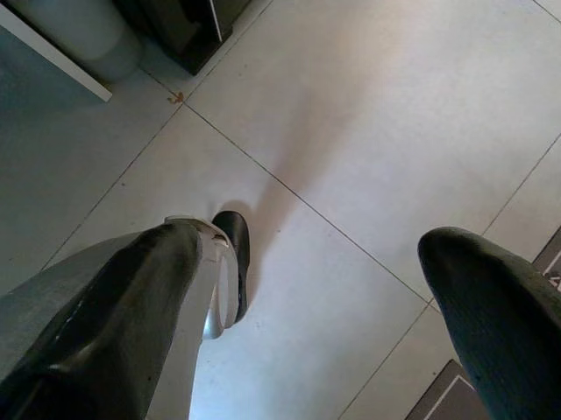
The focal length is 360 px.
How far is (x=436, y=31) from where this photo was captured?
0.676 metres

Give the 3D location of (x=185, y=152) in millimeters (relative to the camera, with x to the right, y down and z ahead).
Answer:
(-176, -101, 645)

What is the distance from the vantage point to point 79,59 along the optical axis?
0.541 meters

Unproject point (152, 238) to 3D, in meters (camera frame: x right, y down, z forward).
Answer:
(-0.030, 0.007, 0.083)

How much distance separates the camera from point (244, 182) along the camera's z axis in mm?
648

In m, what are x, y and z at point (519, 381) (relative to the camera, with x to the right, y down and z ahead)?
(0.044, 0.032, 0.065)

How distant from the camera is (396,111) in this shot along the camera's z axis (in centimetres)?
66.4

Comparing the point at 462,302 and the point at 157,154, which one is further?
the point at 157,154

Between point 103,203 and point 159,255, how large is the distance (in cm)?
63.1

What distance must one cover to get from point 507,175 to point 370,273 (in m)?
0.332

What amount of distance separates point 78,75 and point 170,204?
250 mm

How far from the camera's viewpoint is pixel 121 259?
0.239 feet

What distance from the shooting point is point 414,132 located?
66.5cm

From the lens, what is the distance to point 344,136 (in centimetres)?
65.7

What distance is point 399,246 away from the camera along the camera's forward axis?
656 millimetres

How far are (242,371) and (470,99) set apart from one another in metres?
0.668

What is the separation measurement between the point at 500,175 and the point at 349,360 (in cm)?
45.5

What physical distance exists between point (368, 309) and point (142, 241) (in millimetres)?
626

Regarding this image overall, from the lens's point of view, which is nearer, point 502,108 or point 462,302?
point 462,302

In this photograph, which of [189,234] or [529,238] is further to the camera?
[529,238]

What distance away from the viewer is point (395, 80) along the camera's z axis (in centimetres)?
66.6
